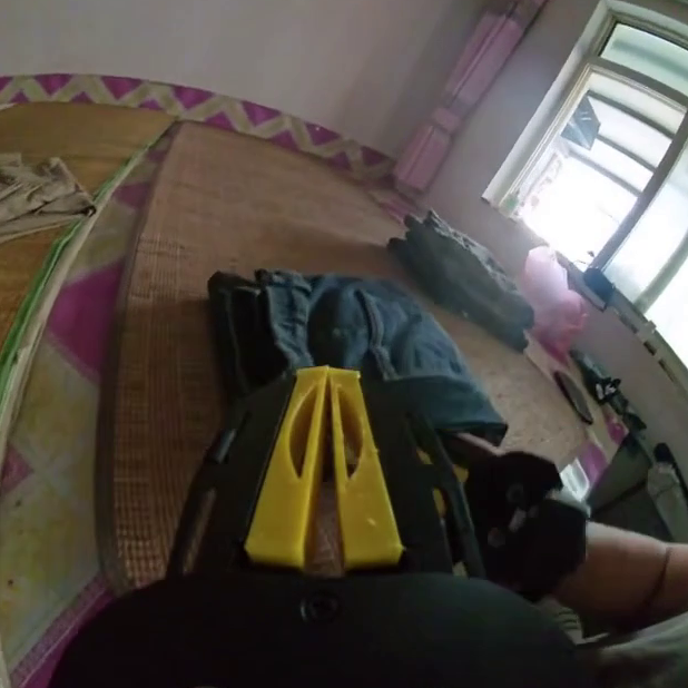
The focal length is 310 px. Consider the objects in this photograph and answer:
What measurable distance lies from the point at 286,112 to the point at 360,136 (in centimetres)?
50.2

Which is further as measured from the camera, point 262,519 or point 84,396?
point 84,396

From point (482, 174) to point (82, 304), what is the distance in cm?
191.2

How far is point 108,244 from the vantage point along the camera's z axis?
384mm

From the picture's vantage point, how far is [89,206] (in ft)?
1.204

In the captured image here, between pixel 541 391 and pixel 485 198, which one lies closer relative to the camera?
pixel 541 391

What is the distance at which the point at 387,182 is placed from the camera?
6.692 ft

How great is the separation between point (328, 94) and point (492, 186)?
109.5 centimetres

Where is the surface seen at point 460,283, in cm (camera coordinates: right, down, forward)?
(26.5, -14.1, 68.8)

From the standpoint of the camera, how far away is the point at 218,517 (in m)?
0.063

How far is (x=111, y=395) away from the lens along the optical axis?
0.235 meters

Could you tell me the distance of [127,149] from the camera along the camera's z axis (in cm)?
66.1

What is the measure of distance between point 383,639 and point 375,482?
3.9 centimetres

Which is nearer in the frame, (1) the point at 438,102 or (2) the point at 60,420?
(2) the point at 60,420

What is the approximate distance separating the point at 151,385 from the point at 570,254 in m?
1.733

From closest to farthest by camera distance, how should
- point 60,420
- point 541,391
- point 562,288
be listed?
point 60,420
point 541,391
point 562,288

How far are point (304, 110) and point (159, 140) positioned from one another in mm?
1065

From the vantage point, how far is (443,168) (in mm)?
1749

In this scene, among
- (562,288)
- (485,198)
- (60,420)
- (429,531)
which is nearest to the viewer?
(429,531)

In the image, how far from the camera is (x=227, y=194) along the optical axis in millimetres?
693

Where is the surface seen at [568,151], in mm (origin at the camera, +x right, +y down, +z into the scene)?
(1393, -1219, 1464)

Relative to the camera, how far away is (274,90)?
4.747 feet

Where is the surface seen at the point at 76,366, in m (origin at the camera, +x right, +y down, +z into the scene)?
(-0.264, 0.017, 0.242)
